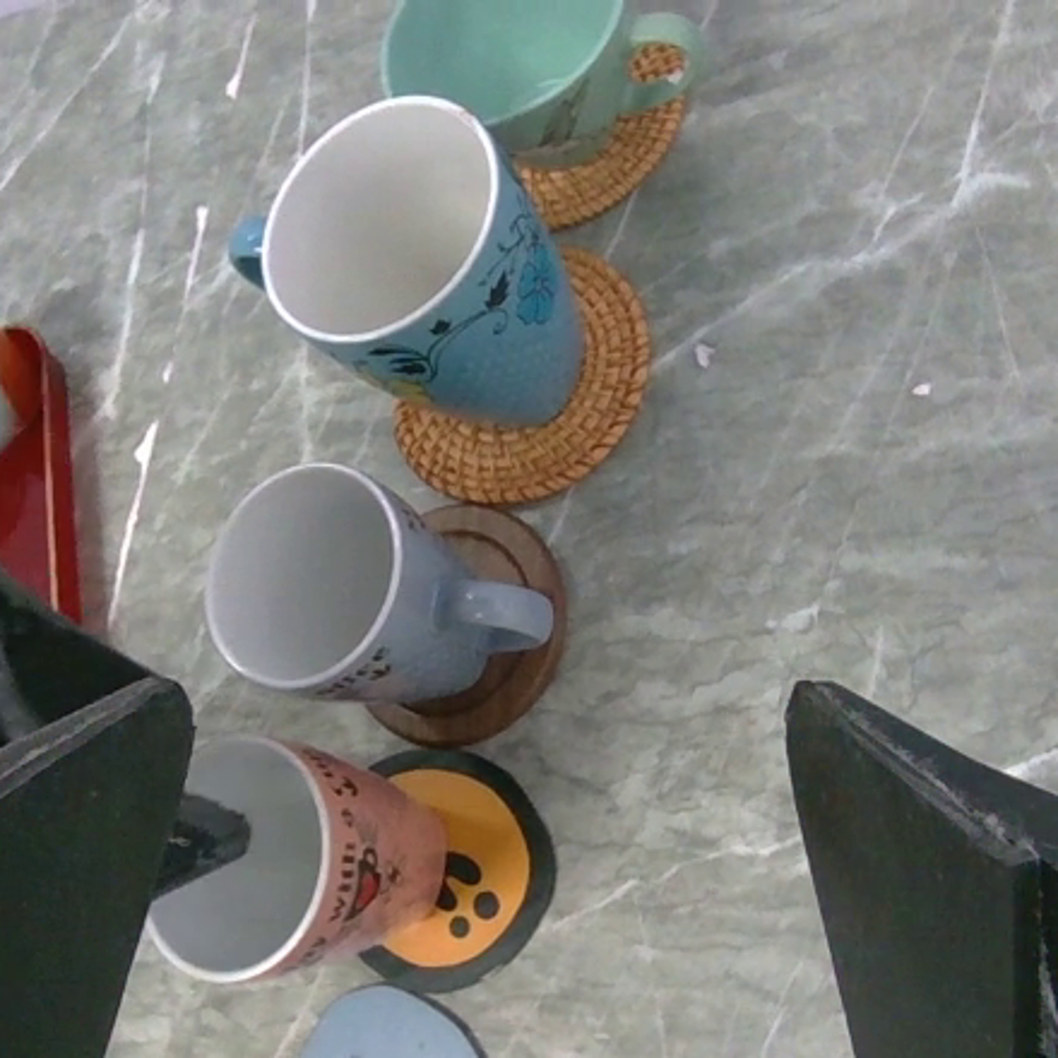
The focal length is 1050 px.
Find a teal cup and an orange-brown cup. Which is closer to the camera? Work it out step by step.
Teal cup: pixel (518, 58), depth ≈ 40.2 cm
Orange-brown cup: pixel (333, 878), depth ≈ 28.1 cm
Compare the depths: 28.1 < 40.2
Answer: orange-brown cup
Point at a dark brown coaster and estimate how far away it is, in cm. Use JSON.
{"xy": [496, 542], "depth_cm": 38.2}
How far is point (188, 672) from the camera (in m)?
0.436
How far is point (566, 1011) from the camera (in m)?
0.335
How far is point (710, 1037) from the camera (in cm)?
31.4
